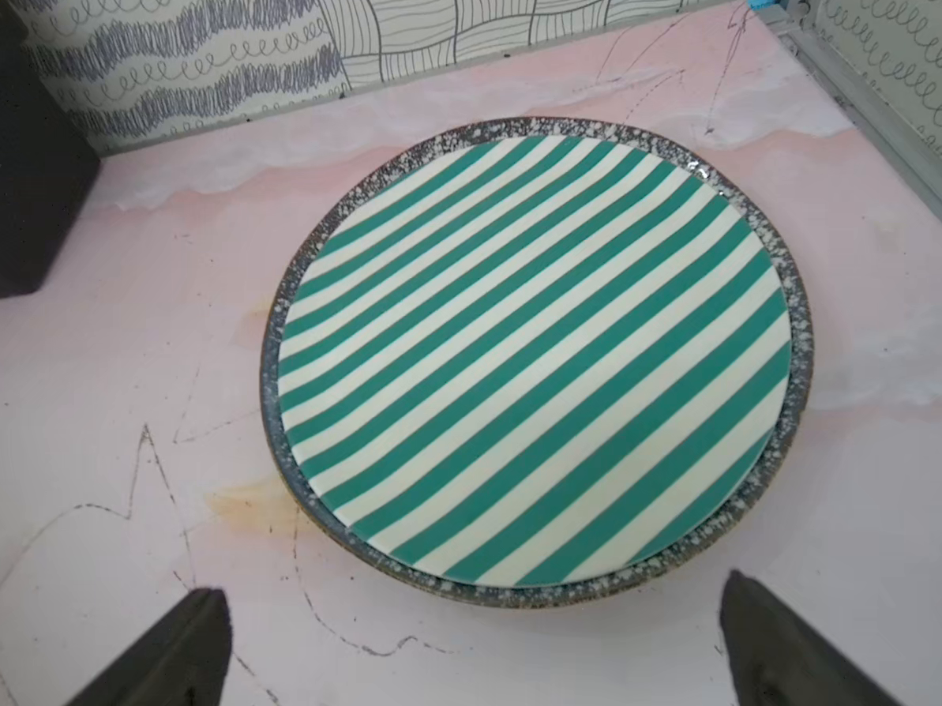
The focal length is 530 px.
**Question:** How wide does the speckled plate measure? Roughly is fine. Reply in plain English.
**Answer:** The true width of the speckled plate is 261 mm.

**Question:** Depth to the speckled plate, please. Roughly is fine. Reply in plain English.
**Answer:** The z-distance from the camera to the speckled plate is 253 mm.

